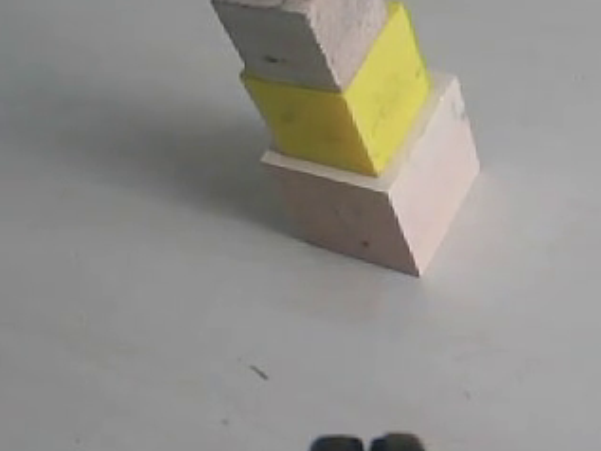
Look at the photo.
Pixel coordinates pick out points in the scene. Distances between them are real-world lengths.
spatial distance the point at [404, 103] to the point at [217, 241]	6.9 in
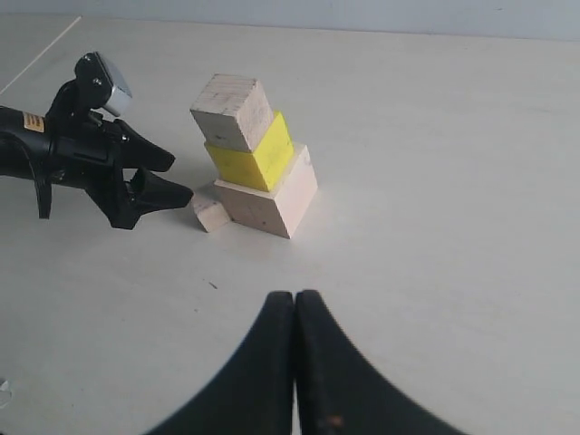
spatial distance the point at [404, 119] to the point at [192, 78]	15.0 in
